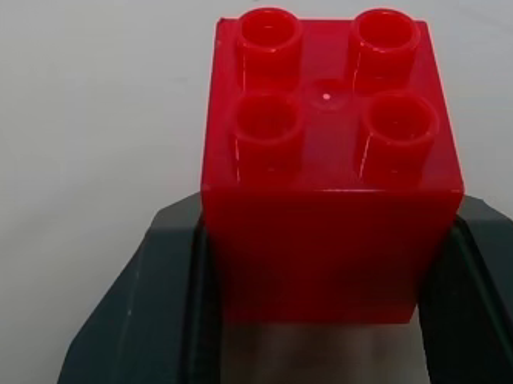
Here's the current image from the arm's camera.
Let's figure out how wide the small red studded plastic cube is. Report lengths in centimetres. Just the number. 3.1
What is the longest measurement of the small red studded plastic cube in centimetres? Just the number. 4.5
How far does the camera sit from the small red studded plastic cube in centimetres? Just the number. 7.0
